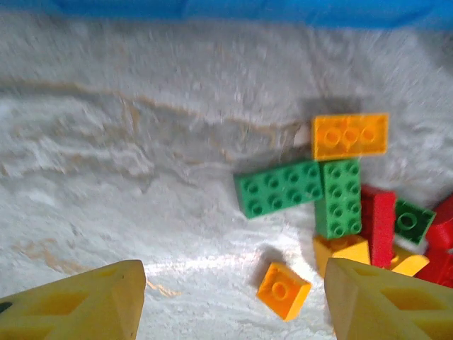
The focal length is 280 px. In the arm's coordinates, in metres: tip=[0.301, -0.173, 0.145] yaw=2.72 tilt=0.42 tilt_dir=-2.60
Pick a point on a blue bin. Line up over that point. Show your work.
Blue bin: pixel (433, 14)
Where the gripper would land: (193, 200)
Error right in the image ~ 0.149 m
Error up in the image ~ 0.126 m
Image right, in the arm's axes = (cos(yaw), sin(yaw)) = (cos(2.72), sin(2.72)) = (-0.912, 0.409)
Image up, in the arm's axes = (-sin(yaw), cos(yaw)) = (-0.409, -0.912)
Move = error right * image right + error up * image up = 0.149 * (-0.912, 0.409) + 0.126 * (-0.409, -0.912) = (-0.187, -0.054) m
New position = tip + move = (0.301, -0.173) + (-0.187, -0.054) = (0.114, -0.227) m
Distance to move = sqrt((-0.187)**2 + (-0.054)**2) = 0.195 m
Lined up before moving (within 0.02 m)? 0.195 >= 0.02, so no
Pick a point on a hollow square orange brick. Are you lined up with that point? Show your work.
Hollow square orange brick: pixel (284, 290)
Where the gripper would land: (193, 200)
Error right in the image ~ 0.068 m
Error up in the image ~ -0.073 m
Image right, in the arm's axes = (cos(yaw), sin(yaw)) = (cos(2.72), sin(2.72)) = (-0.912, 0.409)
Image up, in the arm's axes = (-sin(yaw), cos(yaw)) = (-0.409, -0.912)
Move = error right * image right + error up * image up = 0.068 * (-0.912, 0.409) + (-0.073) * (-0.409, -0.912) = (-0.032, 0.094) m
New position = tip + move = (0.301, -0.173) + (-0.032, 0.094) = (0.269, -0.079) m
Distance to move = sqrt((-0.032)**2 + 0.094**2) = 0.099 m
Lined up (within 0.02 m)? 0.099 >= 0.02, so no
